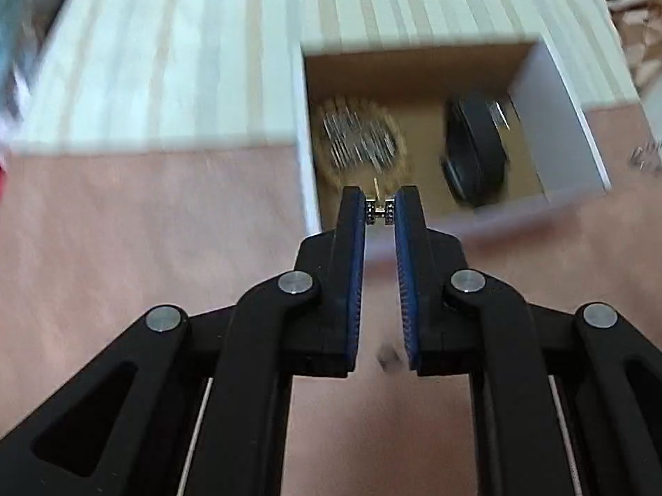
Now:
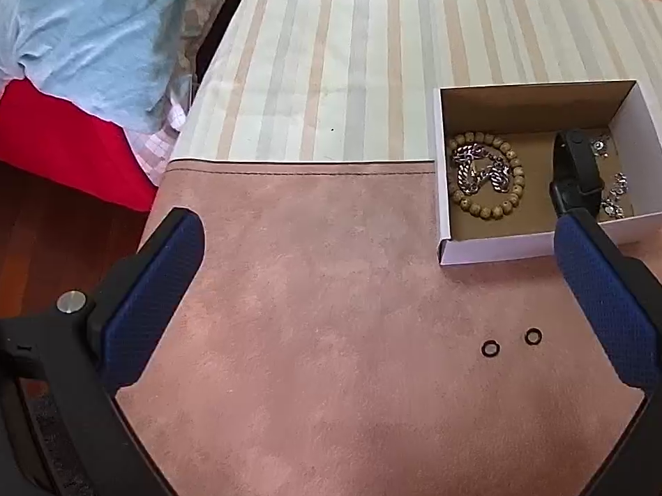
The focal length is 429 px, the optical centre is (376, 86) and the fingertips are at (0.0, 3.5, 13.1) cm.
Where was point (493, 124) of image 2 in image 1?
[370, 88]
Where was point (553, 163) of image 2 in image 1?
[445, 134]
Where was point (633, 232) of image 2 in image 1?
[545, 212]
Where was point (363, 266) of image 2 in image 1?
[225, 265]
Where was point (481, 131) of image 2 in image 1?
[356, 95]
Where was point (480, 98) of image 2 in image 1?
[354, 60]
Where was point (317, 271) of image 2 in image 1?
[175, 274]
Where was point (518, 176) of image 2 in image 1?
[402, 149]
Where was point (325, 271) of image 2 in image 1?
[183, 273]
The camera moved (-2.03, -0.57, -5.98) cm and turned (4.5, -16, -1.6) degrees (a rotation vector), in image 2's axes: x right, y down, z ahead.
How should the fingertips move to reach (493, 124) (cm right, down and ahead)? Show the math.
Same point in image 1: (370, 88)
Lens distortion: small
With the camera's turn undone = (370, 88) rotated by (-4.5, 16, 1.6) degrees = (492, 124)
Shift in x = 492 - 493 = -1 px, too small to triangulate
Depth ≈ 36.1 cm
Right of the camera ≈ 10.2 cm
Down from the camera ≈ 3.3 cm
Offset = (right, down, depth) - fingertips = (10.2, 3.3, 36.1) - (0.0, 3.5, 13.1) = (10.2, -0.2, 23.0) cm
Is that point where the fingertips would close? no
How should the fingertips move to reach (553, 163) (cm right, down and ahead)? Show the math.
Same point in image 1: (445, 134)
Lens distortion: too large to triangulate
Depth ≈ 33.5 cm
Right of the camera ≈ 14.9 cm
Down from the camera ≈ 6.5 cm
Offset = (right, down, depth) - fingertips = (14.9, 6.5, 33.5) - (0.0, 3.5, 13.1) = (14.9, 3.0, 20.4) cm
Is that point where the fingertips would close? no
